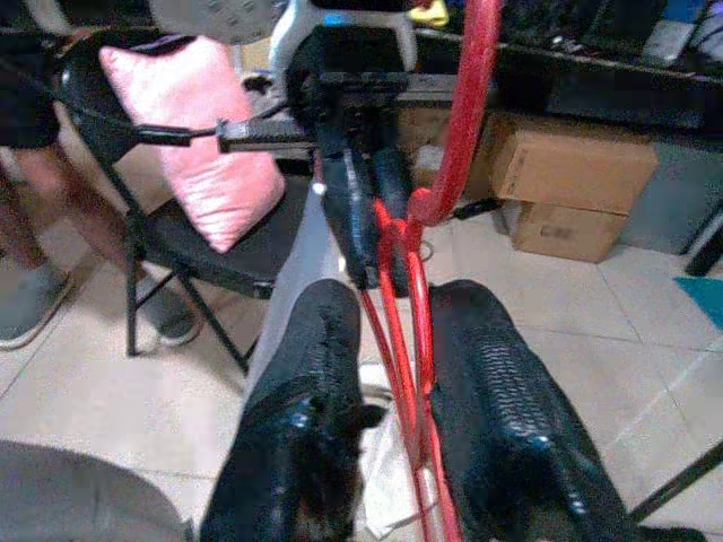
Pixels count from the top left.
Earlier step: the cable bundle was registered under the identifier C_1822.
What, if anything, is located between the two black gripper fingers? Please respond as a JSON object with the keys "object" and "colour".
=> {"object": "cable-like strands", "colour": "red"}
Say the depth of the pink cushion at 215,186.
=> 880 millimetres.
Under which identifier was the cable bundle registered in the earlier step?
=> The cable bundle was registered under the identifier C_1822.
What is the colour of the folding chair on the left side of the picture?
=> Black
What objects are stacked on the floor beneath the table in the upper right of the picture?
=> Cardboard boxes
